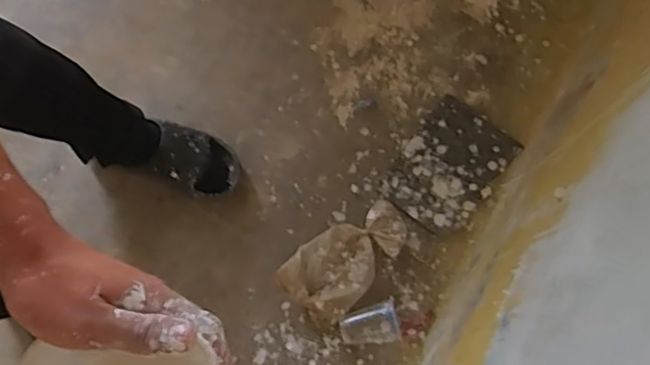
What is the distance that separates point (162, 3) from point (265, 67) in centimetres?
24.1

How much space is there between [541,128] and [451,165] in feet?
0.543

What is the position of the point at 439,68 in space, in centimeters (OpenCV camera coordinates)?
(21.9, -21.8, 111.5)

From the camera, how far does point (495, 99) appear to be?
1.102 m

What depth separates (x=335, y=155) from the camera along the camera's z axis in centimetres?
105.0

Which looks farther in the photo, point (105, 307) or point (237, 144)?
point (237, 144)

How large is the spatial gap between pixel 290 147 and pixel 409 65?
0.282 metres

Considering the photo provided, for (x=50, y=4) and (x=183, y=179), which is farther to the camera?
(x=50, y=4)

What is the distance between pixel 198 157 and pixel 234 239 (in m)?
0.153

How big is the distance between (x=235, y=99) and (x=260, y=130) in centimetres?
7.6

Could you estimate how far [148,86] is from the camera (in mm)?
1073

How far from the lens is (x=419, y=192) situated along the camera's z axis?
1.043 metres

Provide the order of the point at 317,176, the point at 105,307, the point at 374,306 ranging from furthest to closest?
the point at 317,176, the point at 374,306, the point at 105,307

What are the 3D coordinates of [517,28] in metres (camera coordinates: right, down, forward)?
(0.379, -0.304, 1.148)

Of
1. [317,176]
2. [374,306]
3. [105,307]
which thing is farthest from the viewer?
[317,176]

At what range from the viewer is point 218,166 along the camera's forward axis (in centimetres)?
100.6

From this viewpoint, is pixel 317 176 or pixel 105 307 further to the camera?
pixel 317 176

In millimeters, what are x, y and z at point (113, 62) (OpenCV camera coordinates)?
(-392, -222, 1076)

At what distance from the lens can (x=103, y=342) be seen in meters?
0.314

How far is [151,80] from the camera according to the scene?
1.077 m

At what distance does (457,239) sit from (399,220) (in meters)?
0.109

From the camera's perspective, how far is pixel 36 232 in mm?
325

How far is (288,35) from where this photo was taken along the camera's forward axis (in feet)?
3.656
